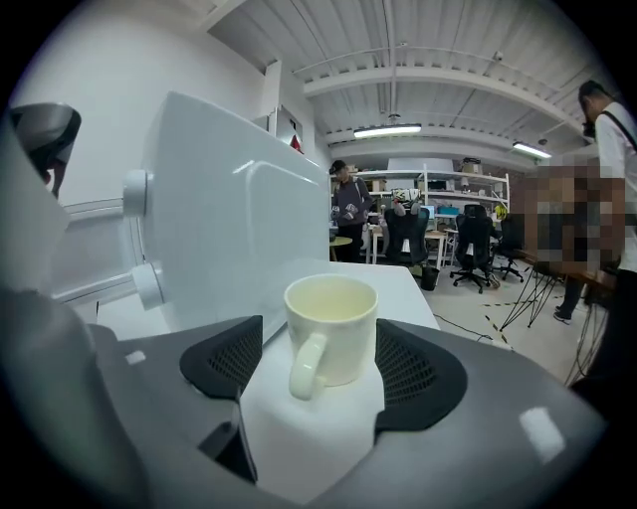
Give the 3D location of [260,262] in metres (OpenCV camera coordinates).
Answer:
(-0.060, 0.012, 0.146)

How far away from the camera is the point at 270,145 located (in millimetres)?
137

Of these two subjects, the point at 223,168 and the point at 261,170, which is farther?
the point at 261,170

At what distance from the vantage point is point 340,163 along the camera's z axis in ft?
5.22

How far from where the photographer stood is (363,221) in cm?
169.4

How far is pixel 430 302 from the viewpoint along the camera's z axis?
138.3 cm

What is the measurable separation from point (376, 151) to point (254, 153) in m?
3.66

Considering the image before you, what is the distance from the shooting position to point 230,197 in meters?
0.11

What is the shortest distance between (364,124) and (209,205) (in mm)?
3437

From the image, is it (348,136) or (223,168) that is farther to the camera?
(348,136)

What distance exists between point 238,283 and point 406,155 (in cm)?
399.1

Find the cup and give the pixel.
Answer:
(330, 328)

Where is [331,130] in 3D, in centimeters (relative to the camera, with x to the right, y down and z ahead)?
(25.9, -248.9, 260.9)

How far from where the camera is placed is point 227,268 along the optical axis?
0.364ft

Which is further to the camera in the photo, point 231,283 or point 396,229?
point 396,229

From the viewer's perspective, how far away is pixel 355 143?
2.93 meters

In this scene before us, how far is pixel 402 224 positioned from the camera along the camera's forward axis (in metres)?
1.47

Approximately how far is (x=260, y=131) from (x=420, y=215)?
67.11 inches
